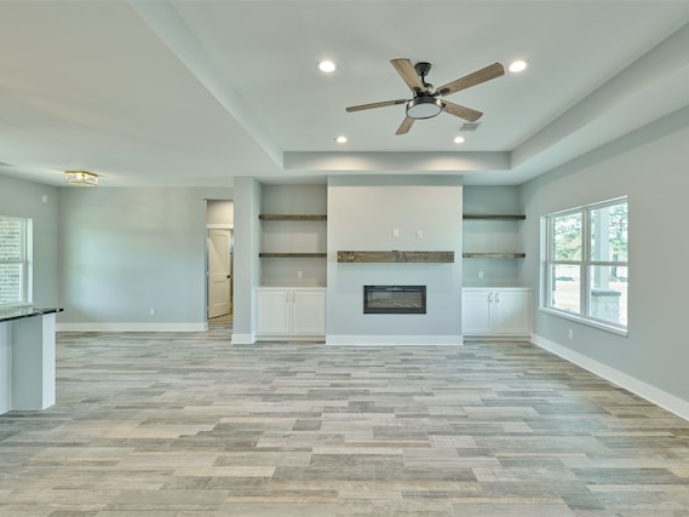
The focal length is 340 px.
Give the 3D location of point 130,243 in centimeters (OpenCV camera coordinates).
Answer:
(-403, -28, 664)

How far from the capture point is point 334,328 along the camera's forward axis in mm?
5513

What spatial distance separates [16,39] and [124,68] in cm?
51

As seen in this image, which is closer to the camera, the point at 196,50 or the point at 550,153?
the point at 196,50

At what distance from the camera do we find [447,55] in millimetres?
2573

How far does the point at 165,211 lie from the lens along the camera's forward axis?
6.63m

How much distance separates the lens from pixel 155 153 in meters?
4.36

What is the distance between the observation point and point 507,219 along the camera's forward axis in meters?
5.98

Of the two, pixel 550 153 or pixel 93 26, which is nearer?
pixel 93 26

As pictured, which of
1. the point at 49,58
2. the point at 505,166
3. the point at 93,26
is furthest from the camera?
the point at 505,166

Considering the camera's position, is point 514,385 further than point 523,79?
Yes

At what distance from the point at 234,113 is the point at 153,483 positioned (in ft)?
9.48

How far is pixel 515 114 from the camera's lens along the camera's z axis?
3.62 metres

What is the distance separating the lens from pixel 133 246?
6650mm

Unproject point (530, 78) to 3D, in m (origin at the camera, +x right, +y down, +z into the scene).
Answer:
(1.62, -1.56, 2.87)

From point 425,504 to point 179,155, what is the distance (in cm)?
452

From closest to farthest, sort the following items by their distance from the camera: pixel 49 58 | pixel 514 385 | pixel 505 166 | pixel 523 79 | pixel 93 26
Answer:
pixel 93 26
pixel 49 58
pixel 523 79
pixel 514 385
pixel 505 166

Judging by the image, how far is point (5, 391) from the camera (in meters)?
3.18

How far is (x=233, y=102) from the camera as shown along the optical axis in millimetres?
3132

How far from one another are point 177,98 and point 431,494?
335 centimetres

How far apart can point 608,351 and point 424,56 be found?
3.77 metres

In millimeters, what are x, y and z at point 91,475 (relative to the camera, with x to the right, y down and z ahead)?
(-1613, 1387, 2262)

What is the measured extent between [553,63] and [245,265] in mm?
4785
